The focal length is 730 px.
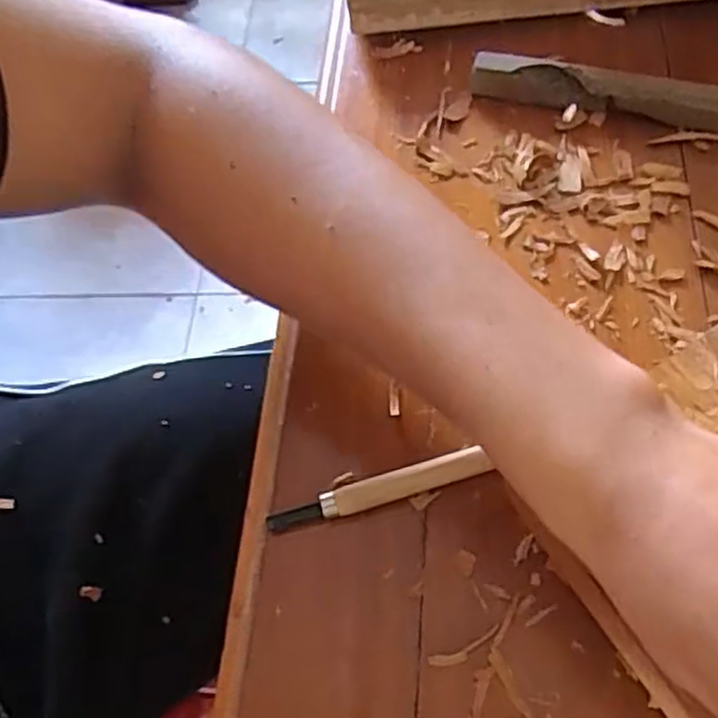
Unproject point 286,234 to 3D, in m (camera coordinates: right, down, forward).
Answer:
(-0.023, -0.044, 0.270)

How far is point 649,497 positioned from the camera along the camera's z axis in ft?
0.637

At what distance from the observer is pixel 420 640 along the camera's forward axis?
0.923 feet

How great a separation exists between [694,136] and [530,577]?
0.858 feet

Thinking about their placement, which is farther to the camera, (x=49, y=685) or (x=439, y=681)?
(x=49, y=685)

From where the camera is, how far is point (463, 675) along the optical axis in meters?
0.271

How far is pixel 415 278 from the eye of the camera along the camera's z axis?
0.786ft

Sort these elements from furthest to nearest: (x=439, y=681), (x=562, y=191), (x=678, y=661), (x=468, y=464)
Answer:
(x=562, y=191) → (x=468, y=464) → (x=439, y=681) → (x=678, y=661)

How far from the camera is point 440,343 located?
0.228 m

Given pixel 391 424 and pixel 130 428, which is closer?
pixel 391 424

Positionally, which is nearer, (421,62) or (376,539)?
(376,539)

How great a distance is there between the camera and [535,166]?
0.386 metres

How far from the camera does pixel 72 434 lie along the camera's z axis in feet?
1.503

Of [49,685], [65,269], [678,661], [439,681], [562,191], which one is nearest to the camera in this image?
[678,661]

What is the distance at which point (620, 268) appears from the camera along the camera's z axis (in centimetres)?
34.9

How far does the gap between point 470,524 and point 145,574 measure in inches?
8.72

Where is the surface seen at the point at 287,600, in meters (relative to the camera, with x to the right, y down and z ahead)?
(-0.025, 0.096, 0.299)

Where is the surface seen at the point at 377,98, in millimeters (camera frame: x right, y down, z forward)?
(15, -153, 436)

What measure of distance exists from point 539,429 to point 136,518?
0.975 feet

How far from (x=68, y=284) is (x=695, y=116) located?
1.185m

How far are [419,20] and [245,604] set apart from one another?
1.118ft

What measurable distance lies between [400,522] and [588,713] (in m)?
0.104

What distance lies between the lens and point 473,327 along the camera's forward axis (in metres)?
0.228
